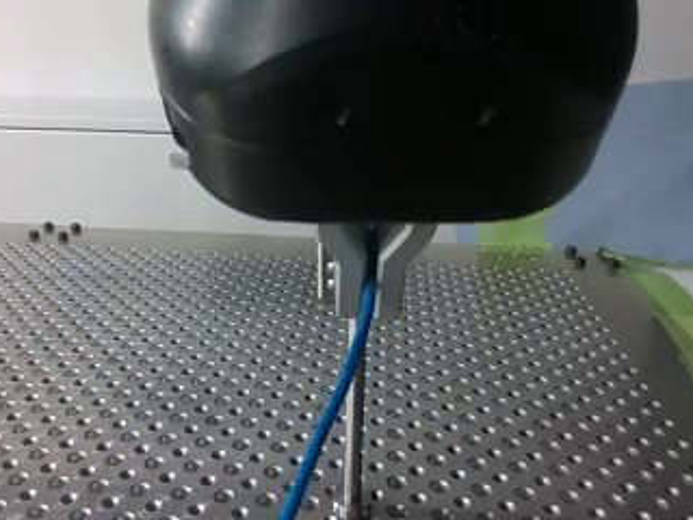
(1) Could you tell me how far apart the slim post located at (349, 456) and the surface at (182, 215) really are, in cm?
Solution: Approximately 92.7 centimeters
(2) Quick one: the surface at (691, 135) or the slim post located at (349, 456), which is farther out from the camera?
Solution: The surface at (691, 135)
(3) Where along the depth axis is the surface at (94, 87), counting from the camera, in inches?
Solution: Approximately 52.4 inches
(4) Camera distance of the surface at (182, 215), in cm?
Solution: Approximately 114.8 centimeters
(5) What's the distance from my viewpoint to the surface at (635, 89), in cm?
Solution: Approximately 104.5 centimeters
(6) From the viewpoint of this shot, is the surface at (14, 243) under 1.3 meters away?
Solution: Yes
